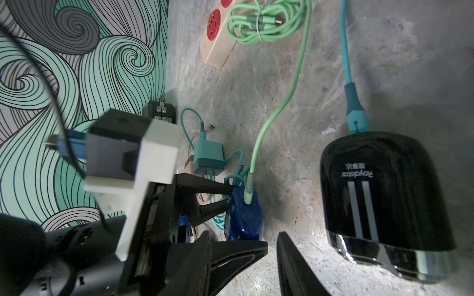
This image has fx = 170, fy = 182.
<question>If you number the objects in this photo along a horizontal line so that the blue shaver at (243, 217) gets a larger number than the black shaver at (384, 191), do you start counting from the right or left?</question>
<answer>Right.</answer>
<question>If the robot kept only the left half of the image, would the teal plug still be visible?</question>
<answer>No.</answer>
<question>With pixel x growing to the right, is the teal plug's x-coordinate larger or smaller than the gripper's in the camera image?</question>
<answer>Larger.</answer>
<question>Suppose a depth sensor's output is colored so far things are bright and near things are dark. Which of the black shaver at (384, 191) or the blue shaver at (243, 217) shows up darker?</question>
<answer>The black shaver.</answer>
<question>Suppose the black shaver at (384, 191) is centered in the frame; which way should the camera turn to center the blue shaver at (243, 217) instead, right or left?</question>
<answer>Left.</answer>
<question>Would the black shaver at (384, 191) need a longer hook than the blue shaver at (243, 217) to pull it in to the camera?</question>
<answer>No.</answer>
